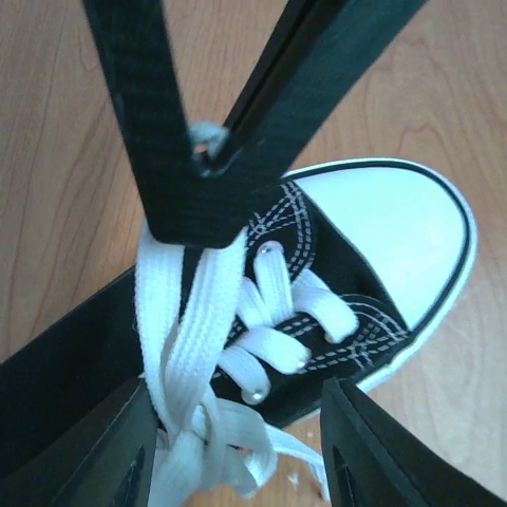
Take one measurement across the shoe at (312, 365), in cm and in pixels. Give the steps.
Real size ≈ 12.1 cm
Edges: (298, 171), (321, 484)
Apparent size = √((321 − 298)² + (484 − 171)²) = 314 px
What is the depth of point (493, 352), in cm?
17.3
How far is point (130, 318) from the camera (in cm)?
15.1
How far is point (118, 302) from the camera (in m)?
0.15
